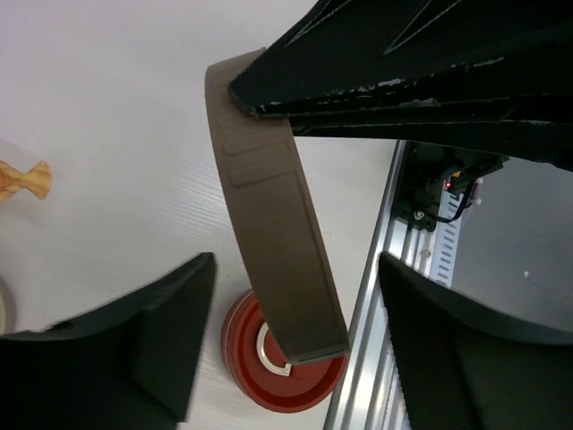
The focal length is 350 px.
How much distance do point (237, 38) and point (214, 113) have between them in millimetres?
393

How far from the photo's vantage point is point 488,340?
6.2 cm

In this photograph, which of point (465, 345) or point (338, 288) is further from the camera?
point (338, 288)

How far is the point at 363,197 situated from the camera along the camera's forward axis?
1.477 feet

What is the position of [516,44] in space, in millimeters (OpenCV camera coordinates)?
(42, -32, 64)

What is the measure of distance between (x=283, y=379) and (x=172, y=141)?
0.856 ft

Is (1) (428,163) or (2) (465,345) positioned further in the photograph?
(1) (428,163)

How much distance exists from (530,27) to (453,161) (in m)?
0.402

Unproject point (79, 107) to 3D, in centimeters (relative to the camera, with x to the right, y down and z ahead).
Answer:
(-20.9, -10.7, 34.2)

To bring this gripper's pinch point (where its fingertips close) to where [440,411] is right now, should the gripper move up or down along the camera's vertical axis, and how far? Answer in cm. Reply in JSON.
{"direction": "down", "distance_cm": 2.8}

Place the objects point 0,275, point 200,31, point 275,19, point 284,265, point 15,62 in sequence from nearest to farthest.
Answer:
point 284,265, point 0,275, point 15,62, point 200,31, point 275,19

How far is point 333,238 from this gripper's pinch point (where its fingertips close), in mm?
277

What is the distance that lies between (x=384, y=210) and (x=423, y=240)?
0.229ft

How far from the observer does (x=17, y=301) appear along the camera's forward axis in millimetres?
293

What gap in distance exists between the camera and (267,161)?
0.268 feet

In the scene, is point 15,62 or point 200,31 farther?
point 200,31

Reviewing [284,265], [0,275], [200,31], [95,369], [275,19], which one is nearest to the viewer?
[95,369]

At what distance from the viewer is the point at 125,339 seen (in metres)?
0.075

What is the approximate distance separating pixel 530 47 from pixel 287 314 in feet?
0.254

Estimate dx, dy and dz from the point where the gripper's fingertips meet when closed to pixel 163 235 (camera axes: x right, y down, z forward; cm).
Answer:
(-12.8, 0.0, 19.9)

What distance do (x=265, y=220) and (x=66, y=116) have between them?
344 mm

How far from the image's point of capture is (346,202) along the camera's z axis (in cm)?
43.9

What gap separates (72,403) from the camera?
0.202 feet

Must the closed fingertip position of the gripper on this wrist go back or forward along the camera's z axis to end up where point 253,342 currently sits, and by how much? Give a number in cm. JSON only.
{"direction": "forward", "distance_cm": 15.9}

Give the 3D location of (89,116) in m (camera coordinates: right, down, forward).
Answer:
(-0.200, -0.098, 0.343)

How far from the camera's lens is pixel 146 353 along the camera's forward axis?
0.085 metres

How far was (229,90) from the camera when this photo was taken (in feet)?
0.276
